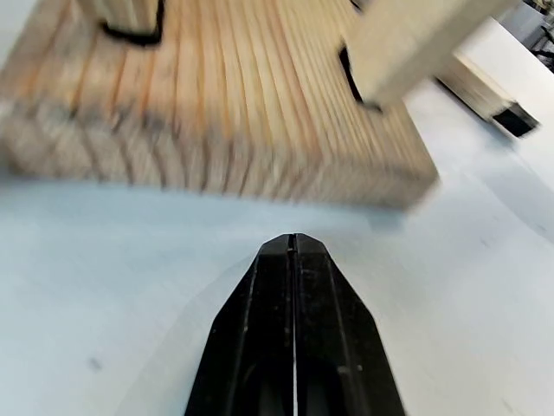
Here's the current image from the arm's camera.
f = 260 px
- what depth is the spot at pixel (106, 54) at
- about 9.1 centimetres
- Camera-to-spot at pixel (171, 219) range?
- about 9.9 centimetres
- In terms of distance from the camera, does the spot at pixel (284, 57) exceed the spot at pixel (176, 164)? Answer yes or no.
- yes
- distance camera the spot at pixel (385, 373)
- about 5.5 centimetres
